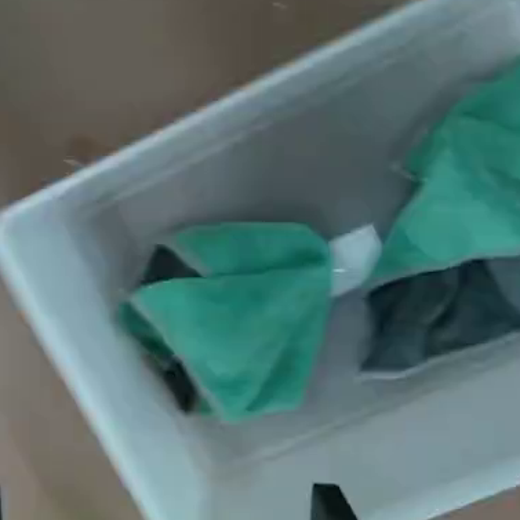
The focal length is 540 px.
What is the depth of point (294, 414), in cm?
38.7
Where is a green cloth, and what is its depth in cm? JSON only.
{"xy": [244, 324], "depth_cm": 32.3}
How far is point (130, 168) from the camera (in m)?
0.32
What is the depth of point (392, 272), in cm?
34.0
